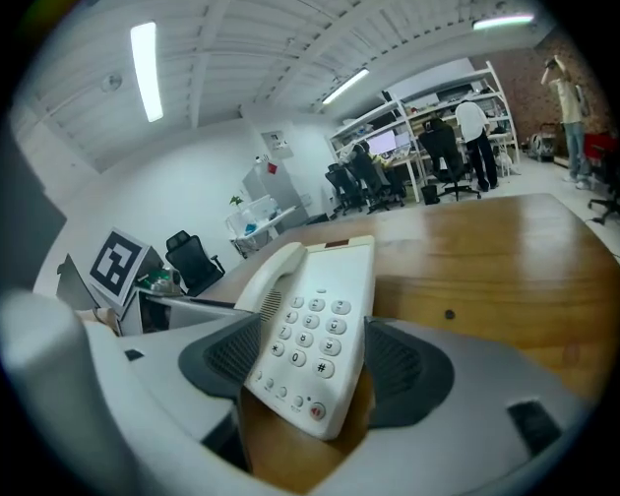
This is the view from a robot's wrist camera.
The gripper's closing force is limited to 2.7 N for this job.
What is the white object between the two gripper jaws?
It is a corded-style desk telephone with a keypad and a handset.
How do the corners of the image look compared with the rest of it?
Dark, nearly black
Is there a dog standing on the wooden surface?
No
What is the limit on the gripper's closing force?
2.7 N
Find the real distance, not the image one, between the spot at pixel (340, 300) and the spot at pixel (209, 276). Use a full sentence.
A straight line from the spot at pixel (340, 300) to the spot at pixel (209, 276) would be 6.8 ft long.
